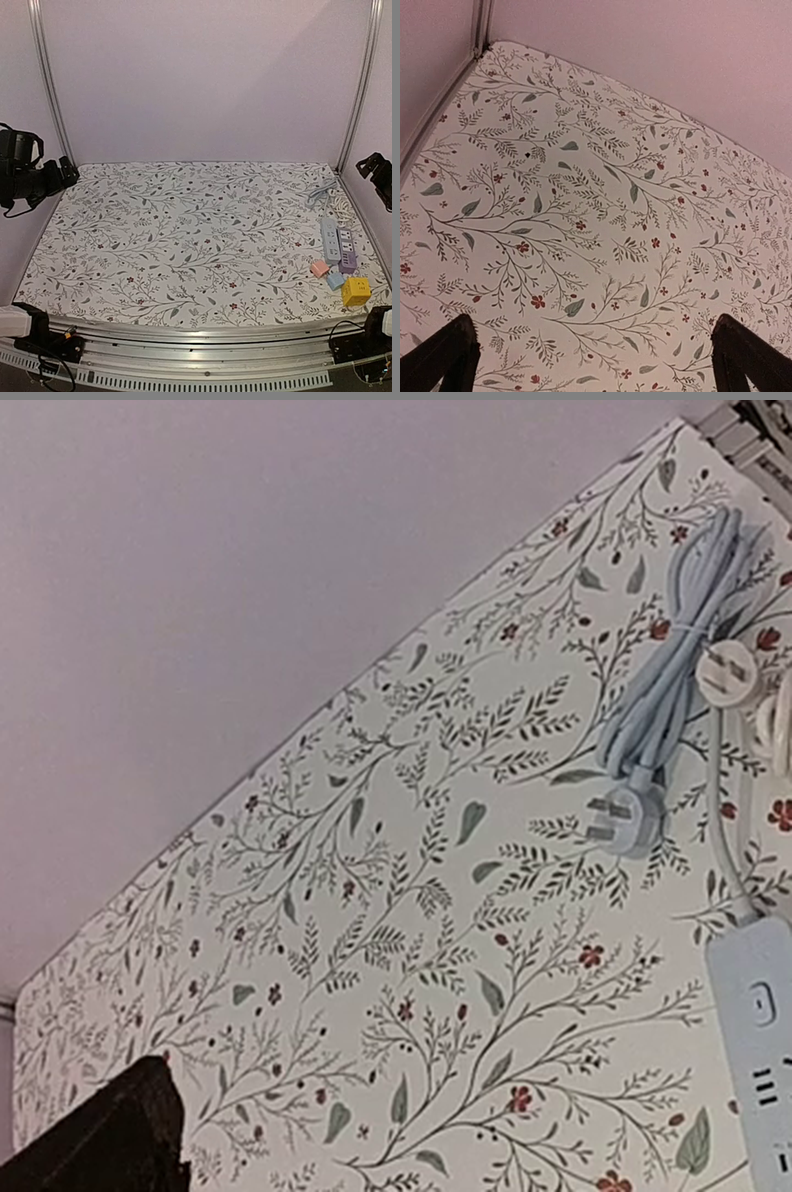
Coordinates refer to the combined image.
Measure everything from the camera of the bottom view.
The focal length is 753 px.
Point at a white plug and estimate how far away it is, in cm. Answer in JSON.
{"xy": [731, 675], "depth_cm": 35.9}
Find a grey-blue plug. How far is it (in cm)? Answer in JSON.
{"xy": [626, 816], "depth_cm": 38.7}
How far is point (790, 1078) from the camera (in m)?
0.274
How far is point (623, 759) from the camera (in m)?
0.403
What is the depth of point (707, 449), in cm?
49.9
